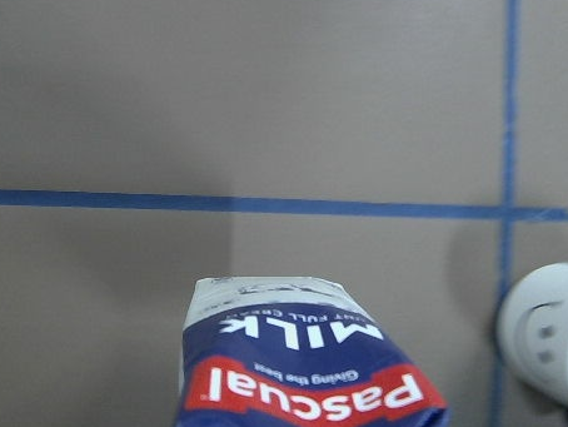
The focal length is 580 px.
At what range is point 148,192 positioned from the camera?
0.37 m

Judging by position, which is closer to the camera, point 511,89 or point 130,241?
point 130,241

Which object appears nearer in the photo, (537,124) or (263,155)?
(263,155)

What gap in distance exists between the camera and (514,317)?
39.3 cm

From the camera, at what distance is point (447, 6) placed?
1.336 feet

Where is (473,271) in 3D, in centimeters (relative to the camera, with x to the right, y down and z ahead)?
(13.2, 4.0, 41.4)

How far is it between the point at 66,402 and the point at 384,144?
26.6 cm

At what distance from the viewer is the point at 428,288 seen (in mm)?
408

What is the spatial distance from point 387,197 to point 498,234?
8.6cm

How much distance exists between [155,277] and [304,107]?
149 millimetres

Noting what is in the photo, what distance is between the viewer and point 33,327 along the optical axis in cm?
35.9

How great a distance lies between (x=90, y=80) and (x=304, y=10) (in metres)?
0.15

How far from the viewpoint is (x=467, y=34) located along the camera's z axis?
41.1 cm

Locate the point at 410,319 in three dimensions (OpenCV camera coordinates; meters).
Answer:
(0.087, 0.073, 0.405)

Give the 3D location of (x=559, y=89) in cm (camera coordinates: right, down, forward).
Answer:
(19.9, -9.0, 42.5)

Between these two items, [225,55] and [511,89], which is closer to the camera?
[225,55]

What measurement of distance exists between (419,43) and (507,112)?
8.0 centimetres

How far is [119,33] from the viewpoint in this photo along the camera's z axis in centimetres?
36.6

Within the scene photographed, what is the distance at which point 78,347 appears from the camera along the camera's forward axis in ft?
1.20

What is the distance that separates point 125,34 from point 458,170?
0.797 feet

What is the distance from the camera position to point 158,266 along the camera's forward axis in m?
0.37
